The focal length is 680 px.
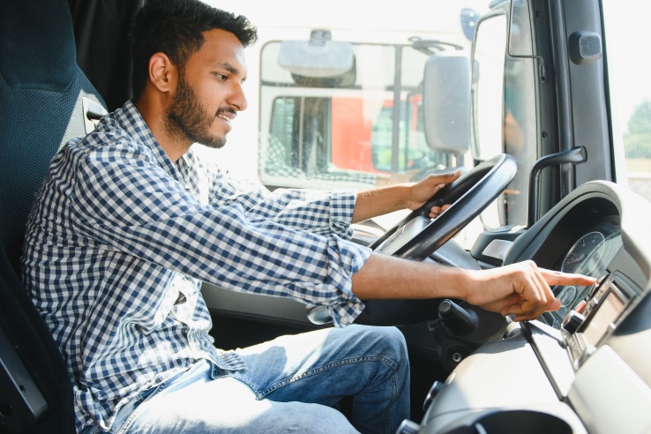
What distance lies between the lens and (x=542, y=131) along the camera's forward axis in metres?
2.09

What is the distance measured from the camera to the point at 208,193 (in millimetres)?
1847

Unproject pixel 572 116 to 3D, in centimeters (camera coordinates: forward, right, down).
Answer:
(202, 74, -30)

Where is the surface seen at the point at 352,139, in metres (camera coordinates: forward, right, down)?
(2.50, 0.10, -0.28)

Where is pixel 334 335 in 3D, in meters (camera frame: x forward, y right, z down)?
(1.62, 0.02, 0.29)

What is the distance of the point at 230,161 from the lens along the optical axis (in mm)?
2537

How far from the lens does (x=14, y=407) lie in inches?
48.6

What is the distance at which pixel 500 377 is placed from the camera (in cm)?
110

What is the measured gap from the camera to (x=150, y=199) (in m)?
1.22

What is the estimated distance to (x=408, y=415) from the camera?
1.67m

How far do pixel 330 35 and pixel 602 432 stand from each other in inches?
73.1

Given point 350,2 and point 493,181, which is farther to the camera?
point 350,2

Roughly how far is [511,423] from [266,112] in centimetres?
185

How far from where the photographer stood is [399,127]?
8.10ft

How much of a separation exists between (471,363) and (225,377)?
534 mm

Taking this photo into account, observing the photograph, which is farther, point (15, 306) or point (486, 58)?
point (486, 58)

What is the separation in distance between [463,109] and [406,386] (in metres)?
1.01

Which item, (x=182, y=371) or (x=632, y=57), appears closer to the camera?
(x=182, y=371)

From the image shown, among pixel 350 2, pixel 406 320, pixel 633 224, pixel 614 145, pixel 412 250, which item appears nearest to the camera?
pixel 633 224

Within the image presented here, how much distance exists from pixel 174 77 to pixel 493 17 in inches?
45.6

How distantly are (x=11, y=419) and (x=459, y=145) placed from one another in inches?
61.0

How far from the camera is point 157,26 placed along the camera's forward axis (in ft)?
5.39

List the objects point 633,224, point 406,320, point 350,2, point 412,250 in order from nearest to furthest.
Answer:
point 633,224
point 412,250
point 406,320
point 350,2
